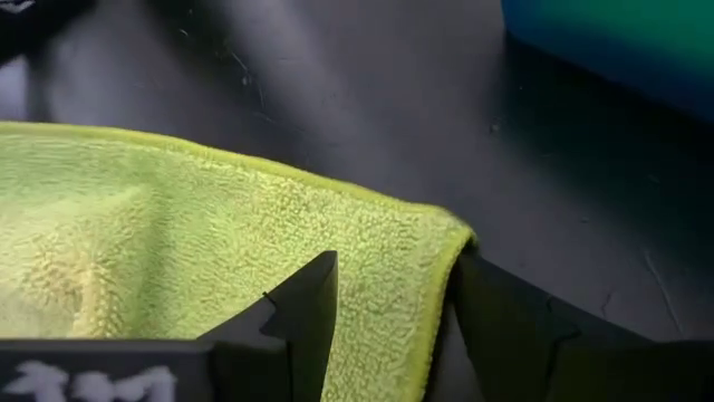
Query: Moving the green towel at pixel (160, 227) away from the photo's centre by pushing: which side is the pusher on, right or left?
[A] right
[B] left
Result: A
Query: To slide the blue bin at pixel (640, 40) to the nearest side edge of the photo, which way should it move, right or left?
[A] left
[B] right
Result: B
